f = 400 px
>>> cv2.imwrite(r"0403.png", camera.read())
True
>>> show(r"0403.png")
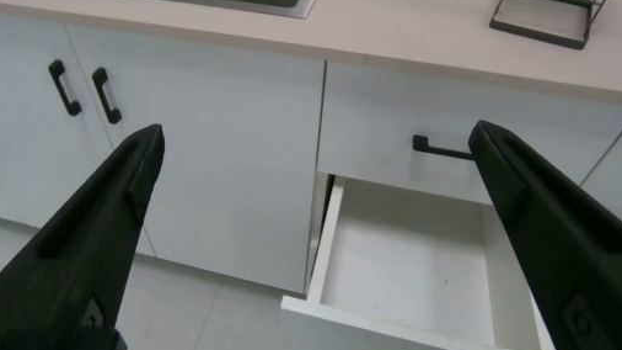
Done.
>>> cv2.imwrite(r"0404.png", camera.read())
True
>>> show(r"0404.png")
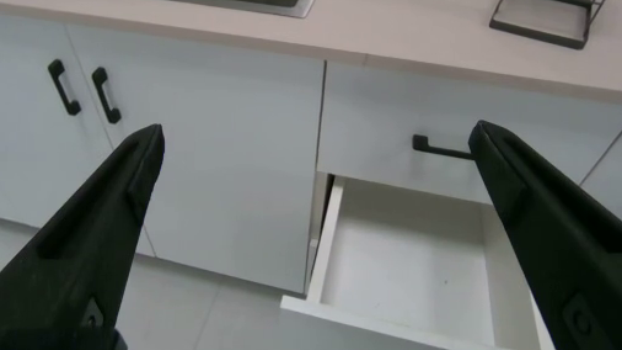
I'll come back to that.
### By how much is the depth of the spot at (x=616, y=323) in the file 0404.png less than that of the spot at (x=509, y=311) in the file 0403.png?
59.2 cm

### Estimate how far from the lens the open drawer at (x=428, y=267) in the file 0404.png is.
around 77.0 cm

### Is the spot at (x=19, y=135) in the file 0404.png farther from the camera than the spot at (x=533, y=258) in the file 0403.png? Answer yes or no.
yes

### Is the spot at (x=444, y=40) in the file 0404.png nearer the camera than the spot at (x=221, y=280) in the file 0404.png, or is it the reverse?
the spot at (x=444, y=40) in the file 0404.png

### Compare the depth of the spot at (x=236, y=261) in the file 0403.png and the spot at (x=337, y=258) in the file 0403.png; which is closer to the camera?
the spot at (x=337, y=258) in the file 0403.png

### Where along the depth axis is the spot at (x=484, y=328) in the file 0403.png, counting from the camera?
around 70.8 cm

